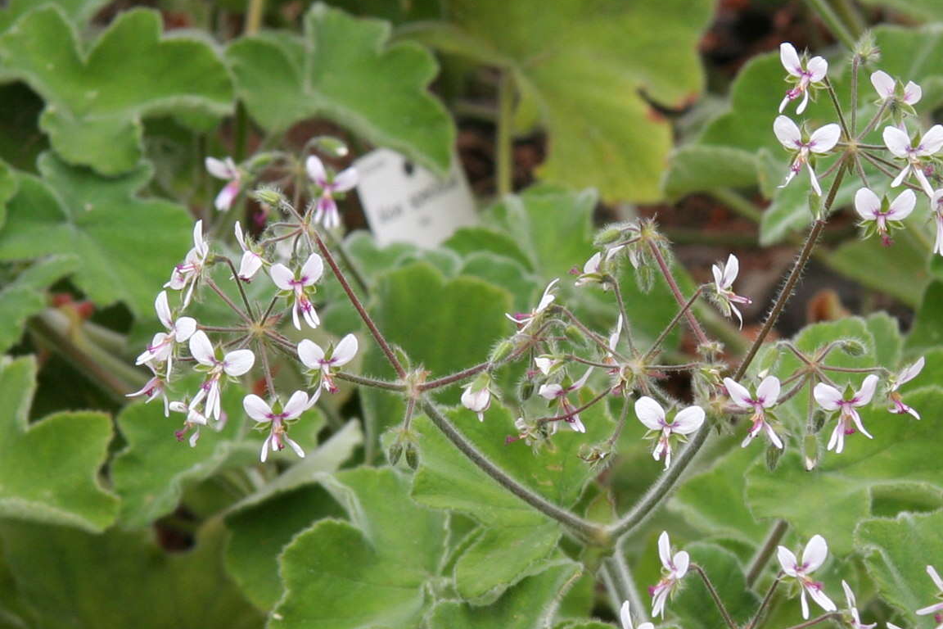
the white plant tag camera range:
1.228 m.
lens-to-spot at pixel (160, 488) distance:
0.996 m.
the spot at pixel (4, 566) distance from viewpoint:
1.131 m.
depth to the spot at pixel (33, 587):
1.103 m.
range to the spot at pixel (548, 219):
1.098 m.
